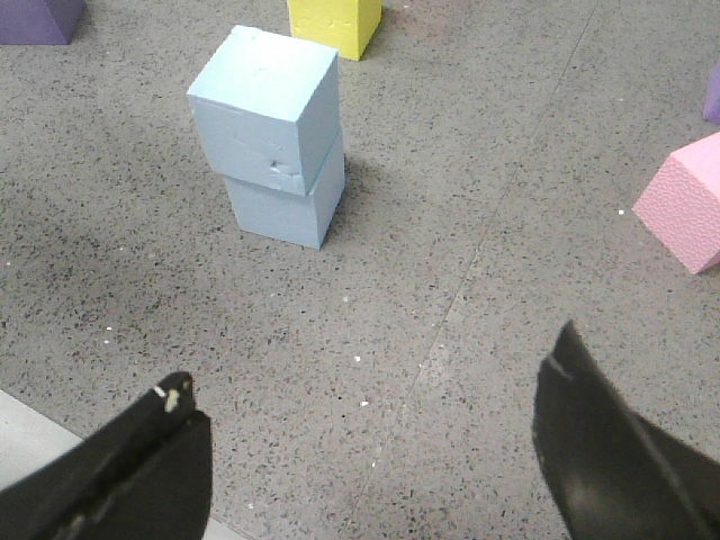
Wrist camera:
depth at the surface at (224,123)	29 cm
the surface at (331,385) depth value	32 cm
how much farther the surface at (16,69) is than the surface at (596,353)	13 cm
